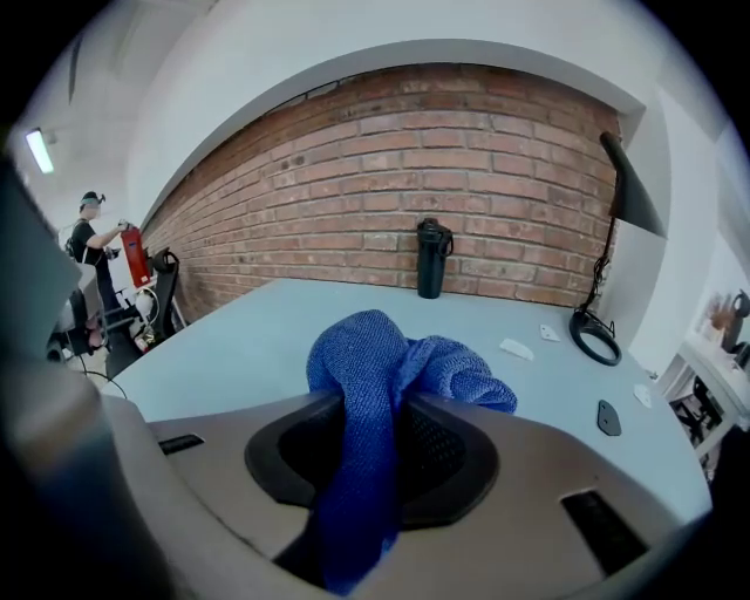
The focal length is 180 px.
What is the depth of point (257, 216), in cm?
64.7
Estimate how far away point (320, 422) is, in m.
0.071
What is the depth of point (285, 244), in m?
0.659
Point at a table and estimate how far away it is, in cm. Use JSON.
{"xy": [233, 341], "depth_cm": 33.8}
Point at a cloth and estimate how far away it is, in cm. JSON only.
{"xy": [381, 359], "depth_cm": 9.4}
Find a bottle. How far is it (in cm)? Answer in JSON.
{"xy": [434, 258], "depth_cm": 44.1}
